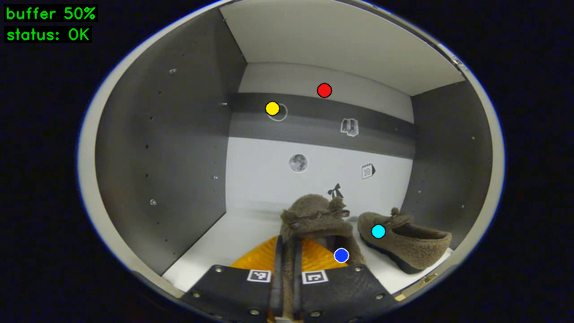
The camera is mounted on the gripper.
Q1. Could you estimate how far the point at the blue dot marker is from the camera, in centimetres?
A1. 11.2 cm, roughly.

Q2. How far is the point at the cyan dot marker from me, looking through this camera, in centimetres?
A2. Roughly 18.9 cm from the viewpoint.

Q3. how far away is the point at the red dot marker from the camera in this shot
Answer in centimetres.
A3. Close to 29.2 cm.

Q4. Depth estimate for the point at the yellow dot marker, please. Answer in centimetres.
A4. Depth: 29.6 cm.

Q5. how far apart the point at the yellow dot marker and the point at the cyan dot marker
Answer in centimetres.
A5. approx 35.5 cm

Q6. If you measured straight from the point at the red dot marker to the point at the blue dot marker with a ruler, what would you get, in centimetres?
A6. Roughly 35.4 cm.

